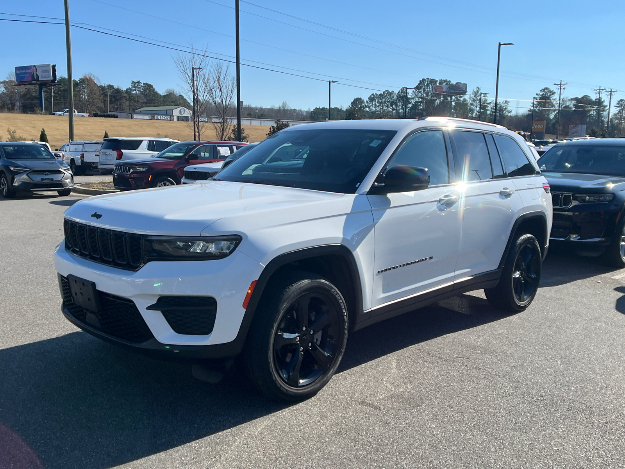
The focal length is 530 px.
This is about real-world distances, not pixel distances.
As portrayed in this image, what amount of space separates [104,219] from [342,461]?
6.57 feet

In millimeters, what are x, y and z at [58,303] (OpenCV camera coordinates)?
(-2522, 685, 5289)

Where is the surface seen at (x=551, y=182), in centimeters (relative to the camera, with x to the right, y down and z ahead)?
(348, -76, 775)

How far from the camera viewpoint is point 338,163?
13.6ft

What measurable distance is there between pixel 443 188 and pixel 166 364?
2.58 metres

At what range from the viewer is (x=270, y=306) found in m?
3.13

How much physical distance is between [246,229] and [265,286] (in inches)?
15.5

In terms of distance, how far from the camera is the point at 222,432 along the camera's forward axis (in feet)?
10.0

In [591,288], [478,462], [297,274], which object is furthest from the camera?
[591,288]

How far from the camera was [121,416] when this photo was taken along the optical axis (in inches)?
126

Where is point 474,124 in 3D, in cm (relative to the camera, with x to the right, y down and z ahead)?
(154, -104, 506)

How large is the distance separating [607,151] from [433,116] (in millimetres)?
5242

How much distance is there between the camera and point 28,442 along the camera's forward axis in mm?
2879

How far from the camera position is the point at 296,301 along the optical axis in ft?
10.8

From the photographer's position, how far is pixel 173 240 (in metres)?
2.96

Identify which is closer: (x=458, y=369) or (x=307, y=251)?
(x=307, y=251)

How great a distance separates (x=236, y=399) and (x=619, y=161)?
7587mm

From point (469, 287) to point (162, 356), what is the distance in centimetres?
286

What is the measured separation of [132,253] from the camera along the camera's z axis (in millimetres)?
3080

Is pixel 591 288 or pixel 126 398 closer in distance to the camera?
pixel 126 398

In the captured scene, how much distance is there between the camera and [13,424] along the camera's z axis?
3055 millimetres

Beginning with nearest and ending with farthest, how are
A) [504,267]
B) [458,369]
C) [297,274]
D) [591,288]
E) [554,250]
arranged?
1. [297,274]
2. [458,369]
3. [504,267]
4. [591,288]
5. [554,250]

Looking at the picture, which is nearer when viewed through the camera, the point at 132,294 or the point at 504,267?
the point at 132,294
